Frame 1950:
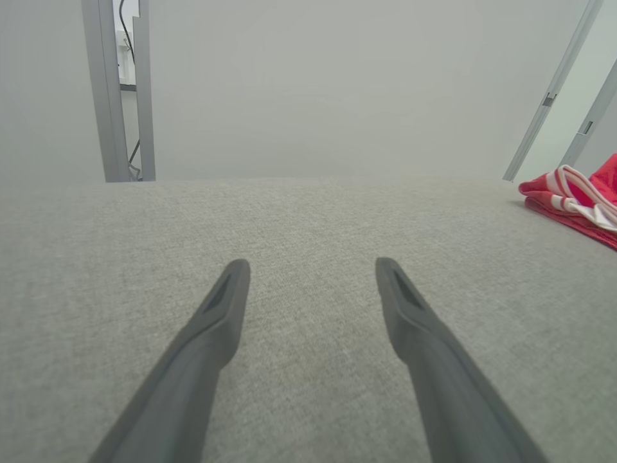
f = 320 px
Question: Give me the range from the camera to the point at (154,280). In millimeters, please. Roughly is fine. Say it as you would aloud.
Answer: one hundred thirty-five millimetres

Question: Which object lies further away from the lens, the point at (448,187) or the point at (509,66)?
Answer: the point at (509,66)

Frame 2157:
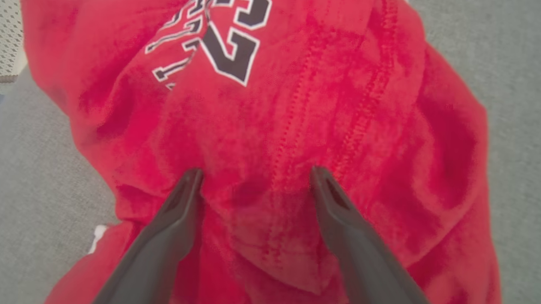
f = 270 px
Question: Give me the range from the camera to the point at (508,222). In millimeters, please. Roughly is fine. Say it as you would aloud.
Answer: one hundred thirty-three millimetres

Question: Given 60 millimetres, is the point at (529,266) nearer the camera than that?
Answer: no

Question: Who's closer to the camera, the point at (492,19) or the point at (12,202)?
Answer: the point at (12,202)

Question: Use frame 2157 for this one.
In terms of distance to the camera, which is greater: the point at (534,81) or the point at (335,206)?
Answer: the point at (534,81)

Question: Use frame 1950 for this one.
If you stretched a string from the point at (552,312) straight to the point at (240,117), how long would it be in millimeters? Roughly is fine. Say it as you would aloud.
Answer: four hundred ninety-eight millimetres

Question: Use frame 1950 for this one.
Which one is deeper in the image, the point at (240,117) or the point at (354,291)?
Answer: the point at (240,117)

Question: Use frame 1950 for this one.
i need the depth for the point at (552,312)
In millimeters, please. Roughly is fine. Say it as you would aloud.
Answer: one hundred sixty-five millimetres

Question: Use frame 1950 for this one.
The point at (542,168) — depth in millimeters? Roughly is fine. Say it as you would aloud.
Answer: one thousand three millimetres

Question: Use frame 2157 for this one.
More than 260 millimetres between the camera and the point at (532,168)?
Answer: no

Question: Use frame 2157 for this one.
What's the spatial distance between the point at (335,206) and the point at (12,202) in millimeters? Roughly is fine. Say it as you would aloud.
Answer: one hundred seventy millimetres

